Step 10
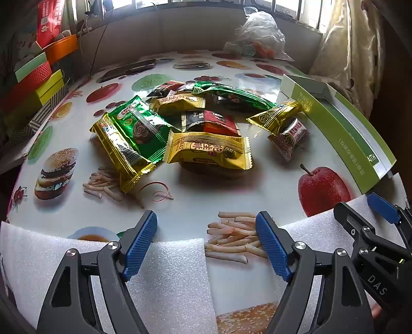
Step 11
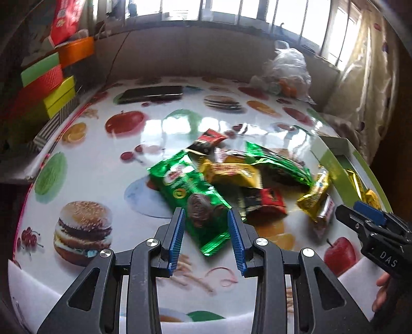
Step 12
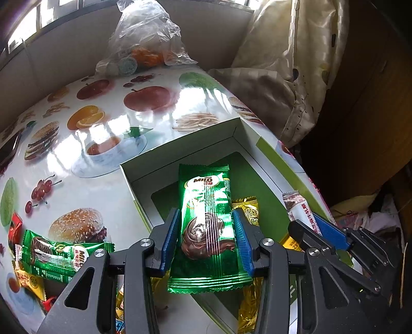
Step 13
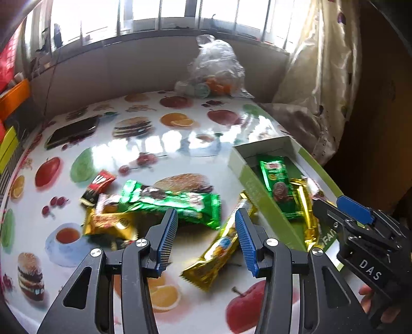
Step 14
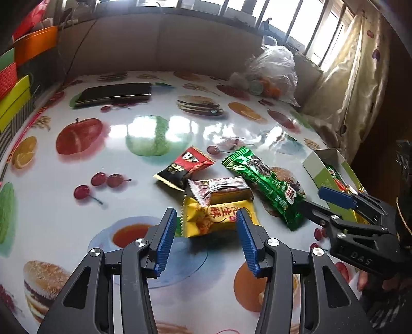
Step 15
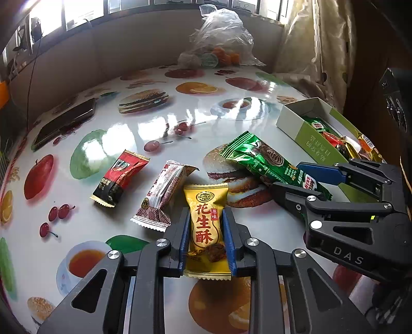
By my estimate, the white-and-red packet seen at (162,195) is 11.9 centimeters from the camera.
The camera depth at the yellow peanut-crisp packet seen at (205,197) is 12.3 centimeters.
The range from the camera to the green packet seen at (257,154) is 15.0 centimeters.
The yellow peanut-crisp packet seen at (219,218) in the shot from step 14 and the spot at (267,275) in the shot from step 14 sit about 7.4 centimeters from each other.
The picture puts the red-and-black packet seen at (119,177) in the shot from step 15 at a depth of 13.1 centimeters.
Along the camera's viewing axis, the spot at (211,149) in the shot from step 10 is 13.7 centimeters out.
